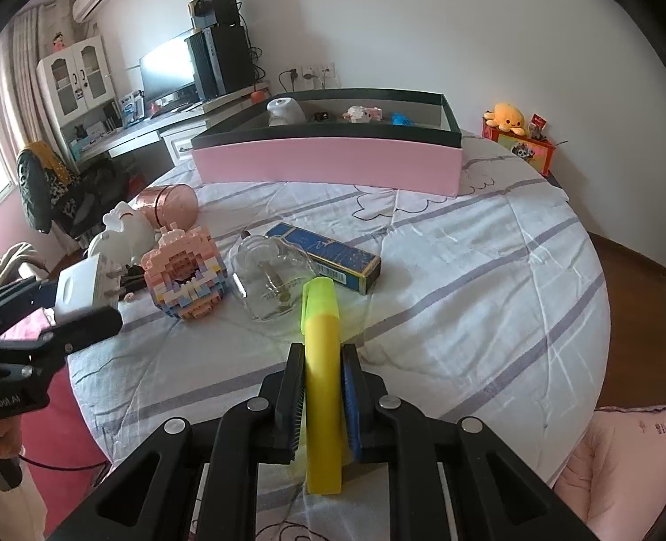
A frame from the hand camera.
Input: Tell me the distance from the viewpoint to the blue carton located at [326, 255].
Output: 155 mm
Input: Range to the yellow highlighter located at [321, 366]?
Output: 96 mm
Input: Compared with the striped tablecloth located at [458, 255], is point [240, 434] farther from the camera?
Output: no
Input: Which has more distance from the camera: the pink brick model located at [188, 277] or point [242, 209]?
Output: point [242, 209]
Input: Relative to point [248, 394], how far back does point [279, 308] sit?
Output: 29 mm
Input: depth of point [157, 405]
Output: 103 mm
Input: Find the depth of point [192, 88].
Output: 1138 mm
